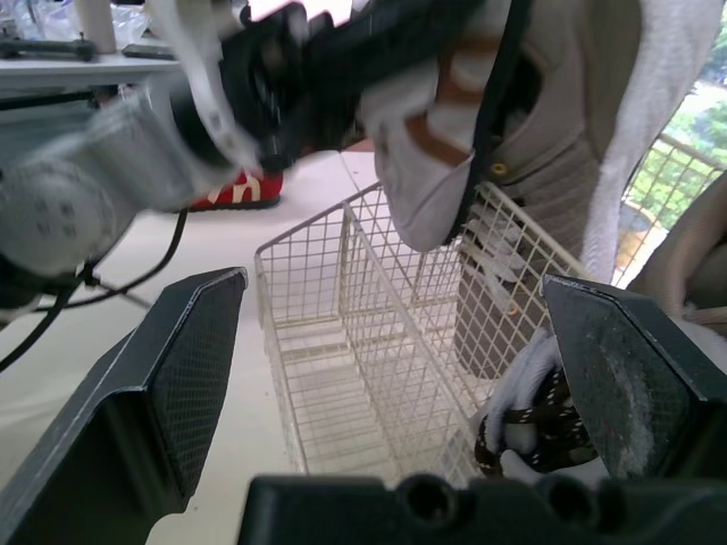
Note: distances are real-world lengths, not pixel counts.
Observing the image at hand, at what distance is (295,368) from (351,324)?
6.5cm

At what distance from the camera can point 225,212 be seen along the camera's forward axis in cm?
52.6

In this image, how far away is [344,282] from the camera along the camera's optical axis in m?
0.397

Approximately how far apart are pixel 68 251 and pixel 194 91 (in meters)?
0.103

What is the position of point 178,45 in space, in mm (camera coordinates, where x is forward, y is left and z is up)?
(155, 65, 80)

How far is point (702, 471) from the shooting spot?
0.061 m

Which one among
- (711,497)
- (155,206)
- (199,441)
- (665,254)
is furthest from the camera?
(155,206)

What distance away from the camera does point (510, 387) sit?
0.156 meters

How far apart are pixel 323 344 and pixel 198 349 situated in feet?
1.042

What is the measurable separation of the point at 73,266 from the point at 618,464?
0.777 ft

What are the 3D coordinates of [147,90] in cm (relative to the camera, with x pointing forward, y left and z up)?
(18.5, 9.1, 7.8)

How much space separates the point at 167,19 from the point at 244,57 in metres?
0.027

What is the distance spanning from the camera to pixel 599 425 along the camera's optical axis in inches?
3.10

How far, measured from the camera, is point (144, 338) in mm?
66

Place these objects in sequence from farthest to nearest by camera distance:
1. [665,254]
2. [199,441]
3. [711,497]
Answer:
[665,254] > [199,441] > [711,497]

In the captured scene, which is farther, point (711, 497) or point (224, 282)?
point (224, 282)

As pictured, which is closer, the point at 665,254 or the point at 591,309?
the point at 591,309

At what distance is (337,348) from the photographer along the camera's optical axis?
0.385 metres

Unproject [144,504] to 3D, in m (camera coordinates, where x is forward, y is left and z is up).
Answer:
(0.064, 0.032, -0.034)

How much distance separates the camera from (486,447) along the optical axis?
160 millimetres

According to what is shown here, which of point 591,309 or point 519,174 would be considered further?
point 519,174

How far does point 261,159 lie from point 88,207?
0.287 ft

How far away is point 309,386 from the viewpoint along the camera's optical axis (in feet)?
1.160
